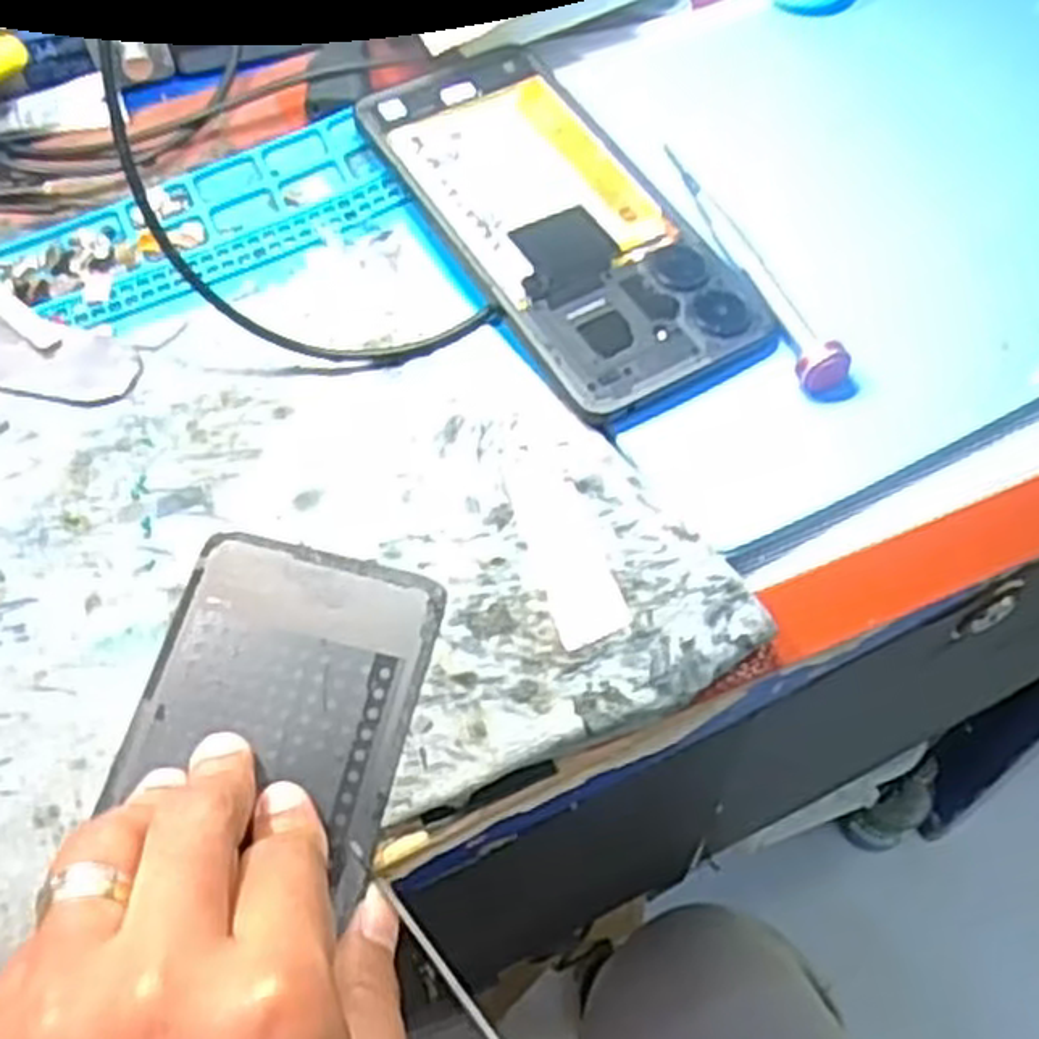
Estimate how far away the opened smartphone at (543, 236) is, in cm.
39.1
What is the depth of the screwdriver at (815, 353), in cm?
38.0
